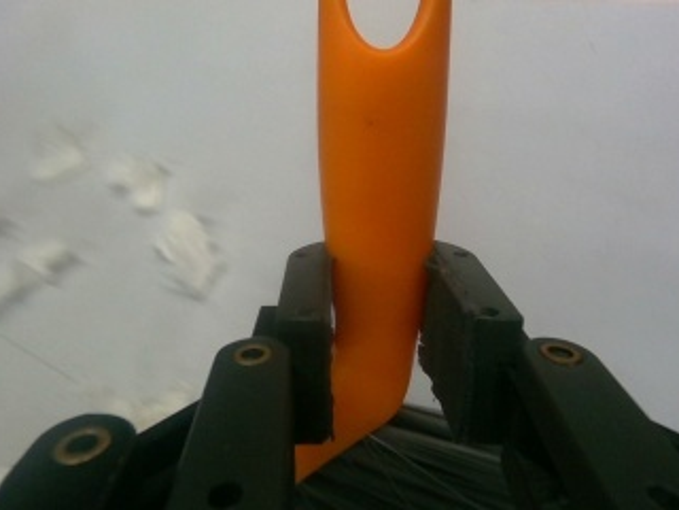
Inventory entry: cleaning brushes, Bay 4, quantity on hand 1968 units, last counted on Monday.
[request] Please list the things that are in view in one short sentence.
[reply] In view are a dark two-fingered gripper, an orange handle with dark bristles, and several small crumpled white pieces on a pale surface.
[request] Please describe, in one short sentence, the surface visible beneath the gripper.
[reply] The surface is plain, smooth and whitish.
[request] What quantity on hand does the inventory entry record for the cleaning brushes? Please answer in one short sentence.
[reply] The entry records a quantity on hand of 1968 units.
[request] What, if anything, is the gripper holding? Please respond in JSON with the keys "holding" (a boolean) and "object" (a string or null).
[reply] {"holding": true, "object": "orange handle of a brush with dark bristles"}
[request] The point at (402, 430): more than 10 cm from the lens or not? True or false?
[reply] true
